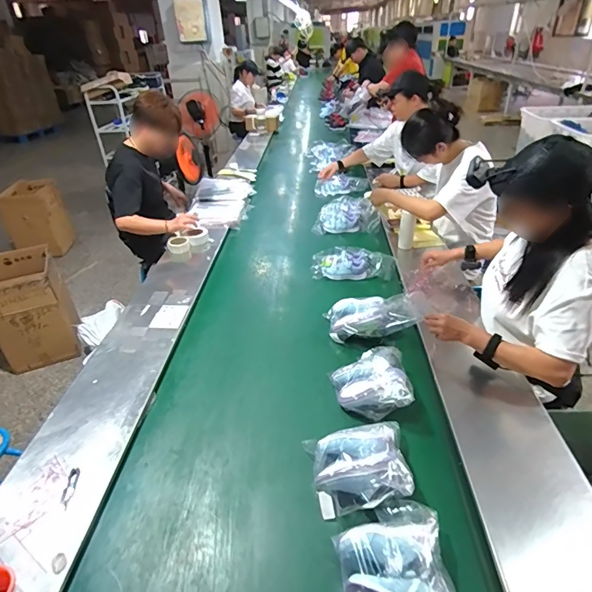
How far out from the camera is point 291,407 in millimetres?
1092

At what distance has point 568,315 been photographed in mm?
962

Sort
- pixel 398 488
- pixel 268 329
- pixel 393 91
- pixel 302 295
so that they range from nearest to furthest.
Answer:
pixel 398 488 < pixel 268 329 < pixel 302 295 < pixel 393 91

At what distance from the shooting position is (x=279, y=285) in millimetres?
1632

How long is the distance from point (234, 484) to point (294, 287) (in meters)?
0.871

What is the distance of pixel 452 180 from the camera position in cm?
161.6

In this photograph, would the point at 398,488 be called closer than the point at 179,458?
Yes

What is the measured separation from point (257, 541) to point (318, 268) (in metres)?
1.053

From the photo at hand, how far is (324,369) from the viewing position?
121.9 centimetres

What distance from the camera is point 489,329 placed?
1.162 m

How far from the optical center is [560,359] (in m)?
0.971

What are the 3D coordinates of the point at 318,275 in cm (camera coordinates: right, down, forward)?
(9.2, -8.4, 163.6)

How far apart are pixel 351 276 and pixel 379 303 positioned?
293 mm

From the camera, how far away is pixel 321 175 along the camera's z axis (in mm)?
2633

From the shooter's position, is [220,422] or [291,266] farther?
[291,266]

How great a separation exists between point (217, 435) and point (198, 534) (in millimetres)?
241

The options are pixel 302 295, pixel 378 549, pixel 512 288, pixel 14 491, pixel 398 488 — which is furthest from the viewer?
pixel 302 295

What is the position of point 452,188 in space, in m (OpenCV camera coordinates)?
(0.628, -0.431, 1.606)

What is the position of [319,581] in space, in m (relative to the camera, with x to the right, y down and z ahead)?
(0.044, 0.530, 0.745)

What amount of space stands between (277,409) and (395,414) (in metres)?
0.312

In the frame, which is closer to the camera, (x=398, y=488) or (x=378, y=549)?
(x=378, y=549)

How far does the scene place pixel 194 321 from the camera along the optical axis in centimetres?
141.8

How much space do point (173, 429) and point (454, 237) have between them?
1396 millimetres
